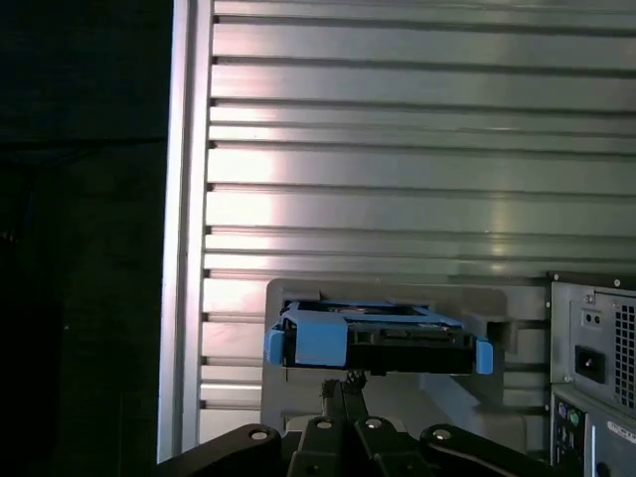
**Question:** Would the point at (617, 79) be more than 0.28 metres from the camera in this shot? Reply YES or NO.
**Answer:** YES

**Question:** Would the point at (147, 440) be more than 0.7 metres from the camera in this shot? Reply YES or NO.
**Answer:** YES

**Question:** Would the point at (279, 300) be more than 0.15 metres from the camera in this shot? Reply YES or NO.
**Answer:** YES

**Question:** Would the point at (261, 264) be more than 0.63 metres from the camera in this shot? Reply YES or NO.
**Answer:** NO

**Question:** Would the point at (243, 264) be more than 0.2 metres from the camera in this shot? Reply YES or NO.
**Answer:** YES

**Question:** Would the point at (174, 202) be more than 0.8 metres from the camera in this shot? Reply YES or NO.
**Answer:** NO

